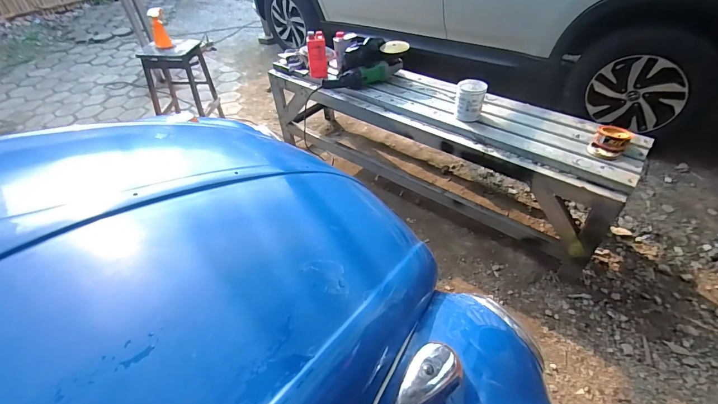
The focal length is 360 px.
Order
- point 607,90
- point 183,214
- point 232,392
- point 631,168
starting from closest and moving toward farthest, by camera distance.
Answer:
1. point 232,392
2. point 183,214
3. point 631,168
4. point 607,90

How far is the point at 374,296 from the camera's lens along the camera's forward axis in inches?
23.28

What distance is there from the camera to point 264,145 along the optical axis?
102.5 cm

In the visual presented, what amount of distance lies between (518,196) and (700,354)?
2.932 feet

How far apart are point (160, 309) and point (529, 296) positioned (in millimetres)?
1372

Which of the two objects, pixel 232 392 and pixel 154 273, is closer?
pixel 232 392

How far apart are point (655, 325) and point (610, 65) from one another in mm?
1255

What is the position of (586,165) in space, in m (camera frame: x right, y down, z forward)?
(0.764, -0.121, 1.200)

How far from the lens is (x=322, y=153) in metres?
2.149

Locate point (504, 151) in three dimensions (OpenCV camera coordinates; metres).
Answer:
(0.543, -0.189, 1.335)

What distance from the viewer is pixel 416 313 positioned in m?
0.665

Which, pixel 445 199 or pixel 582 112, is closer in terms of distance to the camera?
pixel 445 199

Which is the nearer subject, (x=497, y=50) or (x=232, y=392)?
(x=232, y=392)

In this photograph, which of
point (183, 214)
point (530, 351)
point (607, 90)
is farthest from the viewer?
point (607, 90)

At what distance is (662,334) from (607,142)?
2.368ft

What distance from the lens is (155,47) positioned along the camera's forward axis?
6.077 ft

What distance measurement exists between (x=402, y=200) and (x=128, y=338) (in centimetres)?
152.0

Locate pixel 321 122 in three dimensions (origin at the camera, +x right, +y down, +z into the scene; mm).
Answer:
(-248, -520, 2343)

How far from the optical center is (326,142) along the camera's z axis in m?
1.968

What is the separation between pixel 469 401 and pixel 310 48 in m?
1.524

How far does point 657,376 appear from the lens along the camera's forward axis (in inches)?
46.84

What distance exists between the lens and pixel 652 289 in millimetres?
1403

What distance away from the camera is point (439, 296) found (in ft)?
2.561
